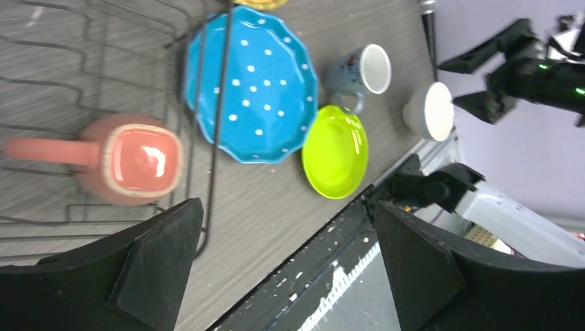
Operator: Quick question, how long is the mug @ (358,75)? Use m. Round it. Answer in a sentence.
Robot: In real life, the mug @ (358,75) is about 0.10 m long.
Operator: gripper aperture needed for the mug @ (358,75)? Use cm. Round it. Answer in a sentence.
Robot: The true width of the mug @ (358,75) is 7 cm.
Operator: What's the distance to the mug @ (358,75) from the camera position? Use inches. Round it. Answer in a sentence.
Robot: The mug @ (358,75) lies at roughly 16 in from the camera.
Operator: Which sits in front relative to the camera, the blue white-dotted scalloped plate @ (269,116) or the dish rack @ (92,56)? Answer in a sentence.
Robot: Out of the blue white-dotted scalloped plate @ (269,116) and the dish rack @ (92,56), closest to the camera is the dish rack.
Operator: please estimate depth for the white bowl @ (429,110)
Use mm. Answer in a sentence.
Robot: In camera coordinates, the white bowl @ (429,110) has a depth of 584 mm.
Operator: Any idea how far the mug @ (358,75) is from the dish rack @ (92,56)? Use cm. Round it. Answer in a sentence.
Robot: distance from the mug @ (358,75) to the dish rack @ (92,56) is roughly 31 cm
